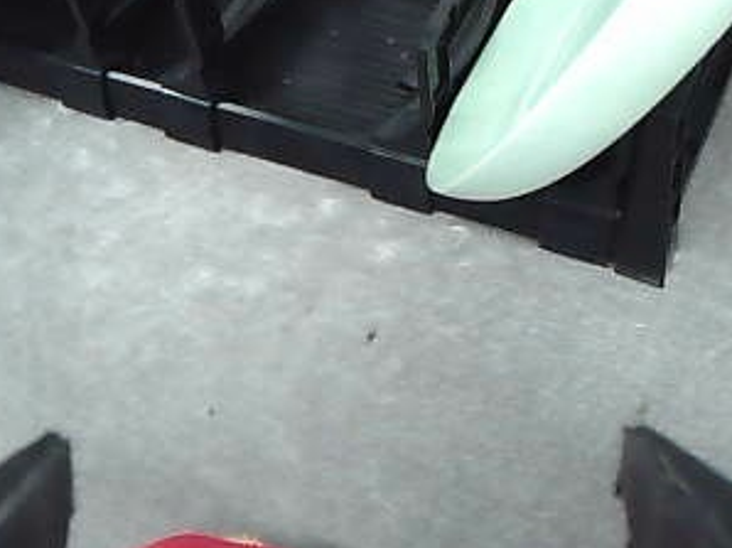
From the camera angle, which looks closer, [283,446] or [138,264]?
[283,446]

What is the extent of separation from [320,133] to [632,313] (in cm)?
12.2

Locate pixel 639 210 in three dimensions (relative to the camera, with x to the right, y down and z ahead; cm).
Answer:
(8.1, -1.9, 33.0)

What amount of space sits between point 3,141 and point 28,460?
34.4 centimetres

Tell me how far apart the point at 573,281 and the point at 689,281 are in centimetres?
3.6

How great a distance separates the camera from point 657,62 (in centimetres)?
24.5

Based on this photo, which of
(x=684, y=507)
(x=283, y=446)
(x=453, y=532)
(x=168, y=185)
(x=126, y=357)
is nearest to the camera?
(x=684, y=507)

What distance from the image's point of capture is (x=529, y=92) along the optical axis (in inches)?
13.13

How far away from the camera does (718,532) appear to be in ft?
0.331

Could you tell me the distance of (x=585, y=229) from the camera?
0.353m

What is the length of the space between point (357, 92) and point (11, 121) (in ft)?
0.466

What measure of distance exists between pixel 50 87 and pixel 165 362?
0.141 m

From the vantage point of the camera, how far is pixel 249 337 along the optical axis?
0.367m

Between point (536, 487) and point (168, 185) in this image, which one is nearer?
point (536, 487)

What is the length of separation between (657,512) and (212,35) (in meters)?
0.301

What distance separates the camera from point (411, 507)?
327 millimetres

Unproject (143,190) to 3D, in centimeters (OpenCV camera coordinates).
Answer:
(-8.3, -3.1, 41.0)

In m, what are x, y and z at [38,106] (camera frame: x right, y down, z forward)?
(-0.133, -0.068, 0.444)

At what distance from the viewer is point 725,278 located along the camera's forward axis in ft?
1.157

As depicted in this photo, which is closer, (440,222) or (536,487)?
(536,487)

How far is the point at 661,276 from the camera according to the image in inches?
13.78

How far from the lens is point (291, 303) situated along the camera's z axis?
37.3cm

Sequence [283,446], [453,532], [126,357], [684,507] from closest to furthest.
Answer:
[684,507] < [453,532] < [283,446] < [126,357]
